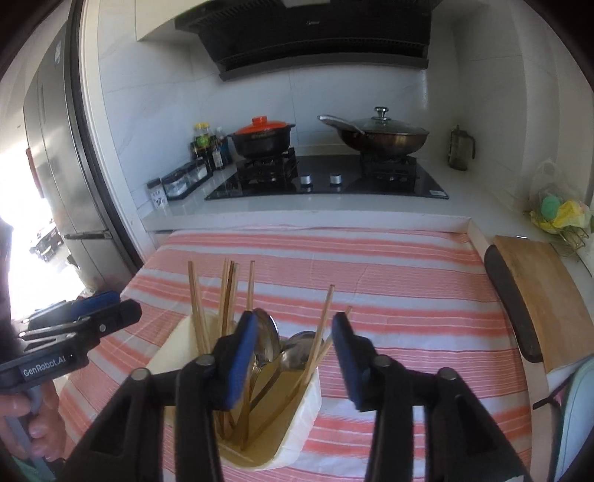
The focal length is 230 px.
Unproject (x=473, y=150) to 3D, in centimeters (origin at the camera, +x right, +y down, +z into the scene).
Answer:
(72.4, -42.6, 62.3)

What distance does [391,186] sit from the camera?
0.60 meters

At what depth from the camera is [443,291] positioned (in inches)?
13.91

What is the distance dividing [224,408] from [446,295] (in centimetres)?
41.1

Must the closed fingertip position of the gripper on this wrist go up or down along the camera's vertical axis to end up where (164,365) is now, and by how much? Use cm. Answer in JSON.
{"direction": "down", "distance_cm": 8.3}

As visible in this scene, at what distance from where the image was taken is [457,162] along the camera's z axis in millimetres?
731

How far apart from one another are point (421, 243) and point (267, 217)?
38.6cm

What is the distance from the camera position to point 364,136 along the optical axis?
0.56 m

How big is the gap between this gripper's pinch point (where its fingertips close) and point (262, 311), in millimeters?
66

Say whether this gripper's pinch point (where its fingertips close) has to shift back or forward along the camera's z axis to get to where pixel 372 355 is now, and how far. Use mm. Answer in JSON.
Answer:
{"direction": "back", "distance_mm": 42}

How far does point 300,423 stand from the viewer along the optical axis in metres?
0.15

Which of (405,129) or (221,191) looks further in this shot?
(221,191)

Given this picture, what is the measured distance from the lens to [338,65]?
2.319ft

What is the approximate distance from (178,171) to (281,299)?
67.5 centimetres

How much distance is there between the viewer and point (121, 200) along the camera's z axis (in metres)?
0.59

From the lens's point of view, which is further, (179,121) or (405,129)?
(179,121)

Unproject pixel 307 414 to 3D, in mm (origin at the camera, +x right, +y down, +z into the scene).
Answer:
(13, 146, 173)

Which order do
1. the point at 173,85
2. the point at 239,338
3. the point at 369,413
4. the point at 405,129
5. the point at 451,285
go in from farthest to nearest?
the point at 173,85, the point at 405,129, the point at 451,285, the point at 369,413, the point at 239,338

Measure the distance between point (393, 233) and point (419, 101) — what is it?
72.7 centimetres

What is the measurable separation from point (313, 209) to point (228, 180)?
43.0cm

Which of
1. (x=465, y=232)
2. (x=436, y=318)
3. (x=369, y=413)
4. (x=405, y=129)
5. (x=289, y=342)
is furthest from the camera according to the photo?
(x=405, y=129)

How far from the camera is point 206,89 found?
855 millimetres

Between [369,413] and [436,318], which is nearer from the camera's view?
[369,413]

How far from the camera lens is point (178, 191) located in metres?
0.75

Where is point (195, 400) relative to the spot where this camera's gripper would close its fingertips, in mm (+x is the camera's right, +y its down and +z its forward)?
(-33, 11, -70)

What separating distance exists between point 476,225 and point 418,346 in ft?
1.16

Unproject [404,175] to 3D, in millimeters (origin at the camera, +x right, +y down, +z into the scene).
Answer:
(353, -259, 633)
